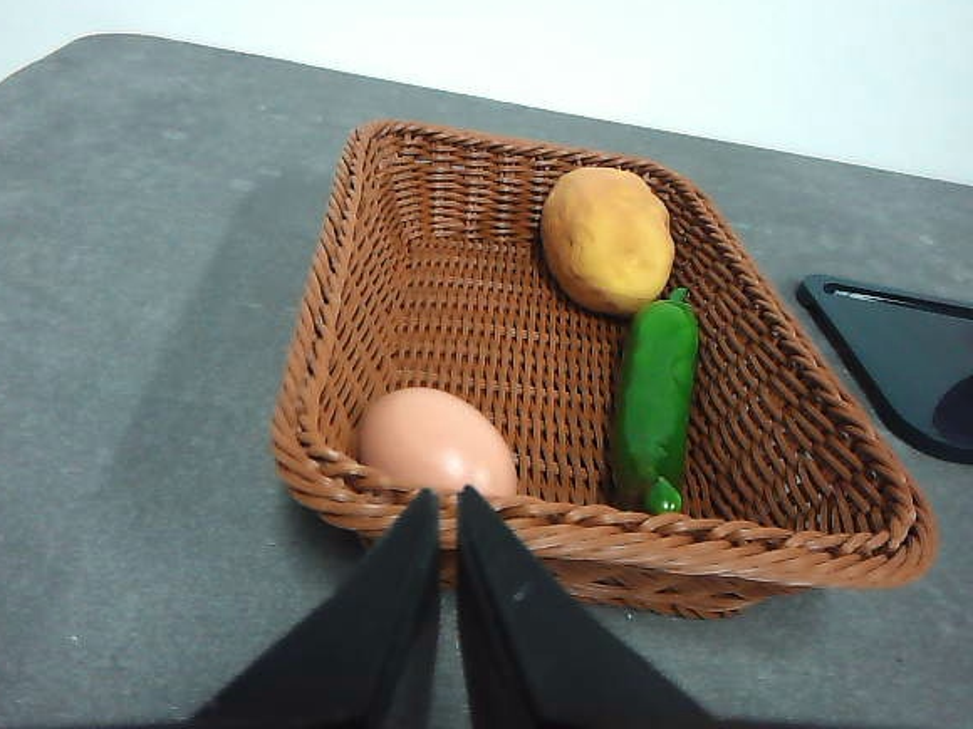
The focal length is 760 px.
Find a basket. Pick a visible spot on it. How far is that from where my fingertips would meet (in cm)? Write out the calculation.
Where the fingertips would meet: at (454, 510), depth ≈ 12.3 cm
Basket: at (338, 310), depth ≈ 26.3 cm
Ahead = object depth - fingertip depth = 26.3 - 12.3 = 14.0 cm
Right of the fingertips ≈ -3.9 cm
Down from the fingertips ≈ -3.5 cm
Total distance = √(ahead² + right² + down²) = √(14.0² + (-3.9)² + (-3.5)²) = 14.9 cm
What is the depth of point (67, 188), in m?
0.43
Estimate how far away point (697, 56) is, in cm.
68.3
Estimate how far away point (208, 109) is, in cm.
56.1
